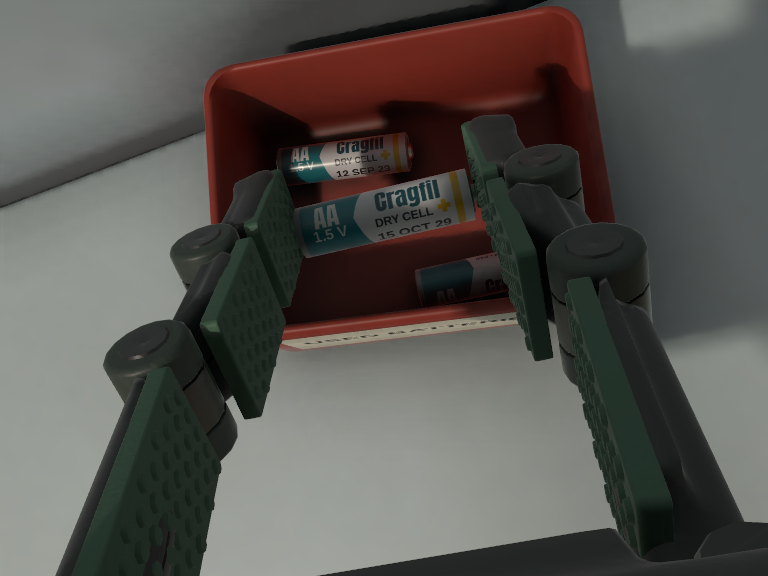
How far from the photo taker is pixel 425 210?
0.590ft

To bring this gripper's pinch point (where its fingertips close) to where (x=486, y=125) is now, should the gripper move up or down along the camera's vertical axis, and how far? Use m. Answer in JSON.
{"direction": "up", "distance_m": 0.023}

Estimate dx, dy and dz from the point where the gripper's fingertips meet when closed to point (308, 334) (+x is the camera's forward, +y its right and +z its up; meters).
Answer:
(0.036, -0.022, -0.031)

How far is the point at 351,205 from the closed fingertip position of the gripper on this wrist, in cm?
1.6

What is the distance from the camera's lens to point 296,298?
0.843ft

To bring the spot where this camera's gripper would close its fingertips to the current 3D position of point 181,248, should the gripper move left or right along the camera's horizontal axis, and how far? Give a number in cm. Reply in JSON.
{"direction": "left", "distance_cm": 4.4}

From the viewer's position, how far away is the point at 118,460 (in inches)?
3.77

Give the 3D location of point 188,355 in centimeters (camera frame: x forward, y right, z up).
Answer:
(11.9, -3.4, -1.2)

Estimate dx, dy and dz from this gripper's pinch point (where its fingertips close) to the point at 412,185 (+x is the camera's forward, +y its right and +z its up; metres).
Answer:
(0.013, 0.009, 0.010)

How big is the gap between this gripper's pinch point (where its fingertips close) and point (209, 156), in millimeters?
75

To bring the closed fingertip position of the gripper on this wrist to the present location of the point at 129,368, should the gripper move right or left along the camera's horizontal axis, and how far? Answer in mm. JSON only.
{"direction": "left", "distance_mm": 42}

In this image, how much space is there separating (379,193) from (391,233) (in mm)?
11

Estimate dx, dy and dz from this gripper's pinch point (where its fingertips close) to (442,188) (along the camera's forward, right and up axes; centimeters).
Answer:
(1.0, 1.6, 0.9)

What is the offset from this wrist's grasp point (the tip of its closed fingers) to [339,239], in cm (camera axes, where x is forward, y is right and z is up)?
(1.5, -1.1, -0.4)

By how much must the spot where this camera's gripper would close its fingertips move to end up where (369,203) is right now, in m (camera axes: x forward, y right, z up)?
(0.013, -0.003, 0.006)

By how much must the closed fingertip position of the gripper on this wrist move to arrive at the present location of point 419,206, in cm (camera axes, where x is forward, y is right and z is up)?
(1.0, 1.0, 0.4)

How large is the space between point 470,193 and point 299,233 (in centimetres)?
4.7

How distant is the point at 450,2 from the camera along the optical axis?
0.26 m

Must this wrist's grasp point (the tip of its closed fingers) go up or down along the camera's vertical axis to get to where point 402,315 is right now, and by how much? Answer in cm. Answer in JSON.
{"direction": "down", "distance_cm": 2.5}

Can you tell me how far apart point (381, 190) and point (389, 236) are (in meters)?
0.01
